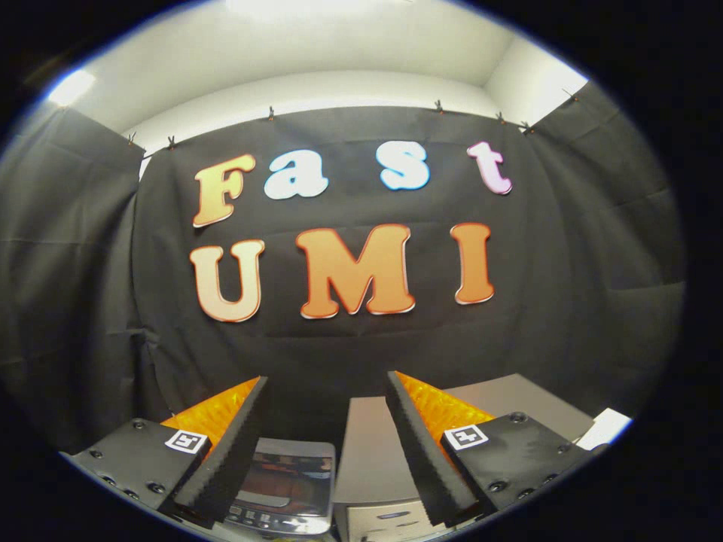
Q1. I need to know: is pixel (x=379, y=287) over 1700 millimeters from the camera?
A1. no

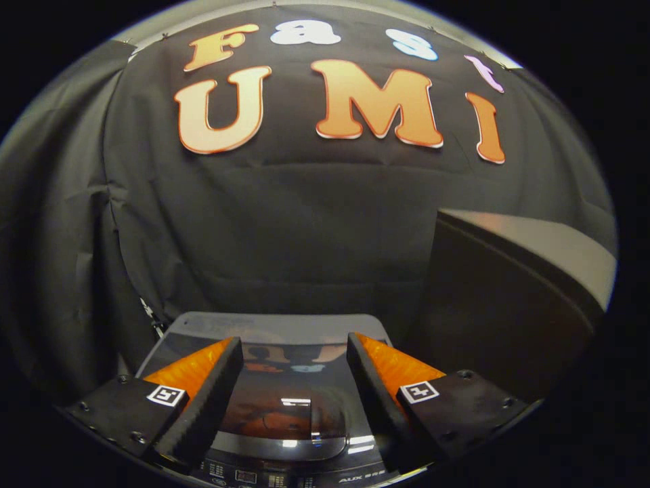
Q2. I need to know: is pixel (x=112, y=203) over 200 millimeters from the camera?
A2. yes

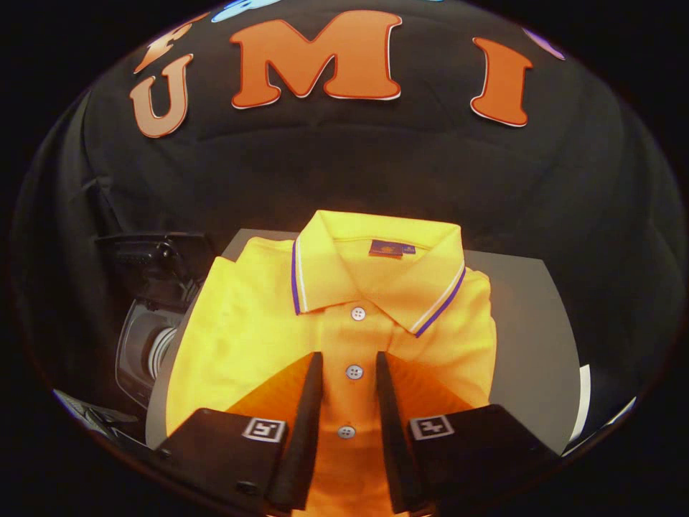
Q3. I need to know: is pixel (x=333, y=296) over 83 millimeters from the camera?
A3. yes

